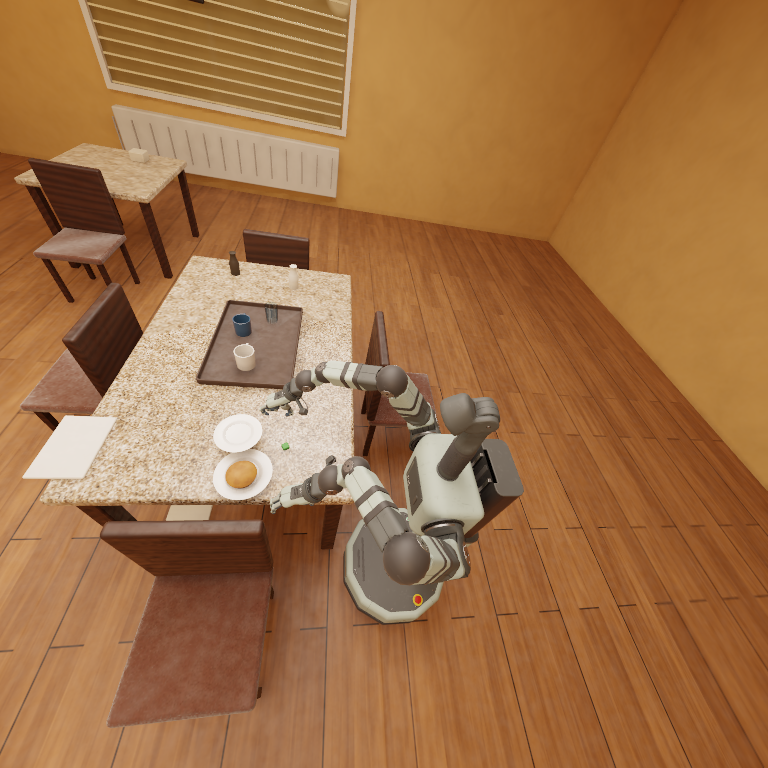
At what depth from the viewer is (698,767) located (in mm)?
1519

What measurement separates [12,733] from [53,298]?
286.3 centimetres

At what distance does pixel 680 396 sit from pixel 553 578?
8.990ft

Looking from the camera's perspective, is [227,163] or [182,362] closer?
[182,362]

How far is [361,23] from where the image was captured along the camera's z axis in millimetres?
3646

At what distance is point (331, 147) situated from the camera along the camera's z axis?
439.4cm

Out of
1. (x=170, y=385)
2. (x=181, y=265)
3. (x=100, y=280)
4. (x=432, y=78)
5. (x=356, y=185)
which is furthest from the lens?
(x=356, y=185)

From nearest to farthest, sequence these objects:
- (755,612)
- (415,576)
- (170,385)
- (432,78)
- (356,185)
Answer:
(415,576) → (170,385) → (755,612) → (432,78) → (356,185)

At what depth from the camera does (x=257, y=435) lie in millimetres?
1307

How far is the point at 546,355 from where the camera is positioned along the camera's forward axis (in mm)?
3467

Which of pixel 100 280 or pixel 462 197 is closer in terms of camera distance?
pixel 100 280

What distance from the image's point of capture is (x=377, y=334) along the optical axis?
5.696ft

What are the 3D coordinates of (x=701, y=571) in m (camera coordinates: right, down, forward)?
(2.102, 1.241, 2.166)

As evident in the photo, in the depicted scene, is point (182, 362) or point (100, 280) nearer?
point (182, 362)

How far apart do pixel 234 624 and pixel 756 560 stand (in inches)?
132.49

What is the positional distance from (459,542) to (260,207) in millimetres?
5078

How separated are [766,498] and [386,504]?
3.81 m

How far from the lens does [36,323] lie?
8.279ft

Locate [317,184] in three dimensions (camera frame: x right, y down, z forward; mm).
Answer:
(-945, -2836, 4651)

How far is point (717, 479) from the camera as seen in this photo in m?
2.74

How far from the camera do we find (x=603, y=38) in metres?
3.88

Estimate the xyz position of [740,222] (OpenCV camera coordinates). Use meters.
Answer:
(3.325, -1.506, 3.051)

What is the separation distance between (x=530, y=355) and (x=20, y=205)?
5.70 m
